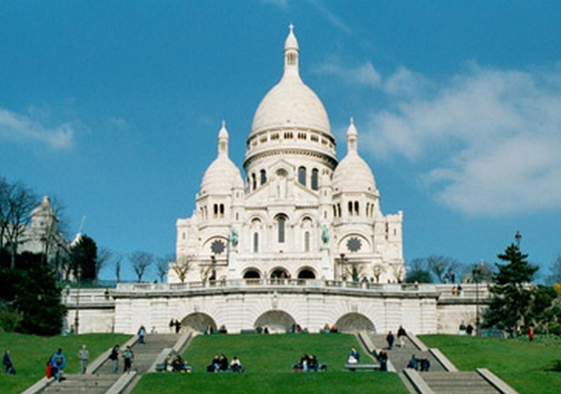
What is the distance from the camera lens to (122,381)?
3581 cm

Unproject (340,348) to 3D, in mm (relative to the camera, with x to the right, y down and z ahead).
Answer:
(3212, 8124, 48781)

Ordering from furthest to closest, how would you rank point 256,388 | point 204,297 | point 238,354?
point 204,297, point 238,354, point 256,388

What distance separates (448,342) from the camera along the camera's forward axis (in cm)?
5019

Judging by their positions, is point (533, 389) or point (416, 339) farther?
point (416, 339)

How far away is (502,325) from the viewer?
207 ft

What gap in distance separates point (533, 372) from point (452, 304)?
3025cm

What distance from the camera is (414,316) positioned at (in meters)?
65.4

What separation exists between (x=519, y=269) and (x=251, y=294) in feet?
63.1

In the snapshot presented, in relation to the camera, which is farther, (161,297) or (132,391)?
(161,297)

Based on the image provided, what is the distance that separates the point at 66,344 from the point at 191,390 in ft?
57.2

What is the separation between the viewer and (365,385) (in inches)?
1384

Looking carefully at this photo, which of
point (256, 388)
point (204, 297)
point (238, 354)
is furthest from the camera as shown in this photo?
point (204, 297)

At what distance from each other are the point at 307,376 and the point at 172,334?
18340 mm

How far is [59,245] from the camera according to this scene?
75812 millimetres

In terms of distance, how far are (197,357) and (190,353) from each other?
1381 mm

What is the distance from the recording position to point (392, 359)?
45469 millimetres

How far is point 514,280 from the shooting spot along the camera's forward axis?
64938mm

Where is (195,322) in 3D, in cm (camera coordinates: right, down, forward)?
(-610, 907, 6562)

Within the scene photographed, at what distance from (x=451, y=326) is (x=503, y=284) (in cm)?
520

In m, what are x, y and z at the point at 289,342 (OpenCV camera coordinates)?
(0.49, 8.02, 50.12)

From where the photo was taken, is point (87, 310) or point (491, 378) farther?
point (87, 310)

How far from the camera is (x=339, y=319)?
212ft
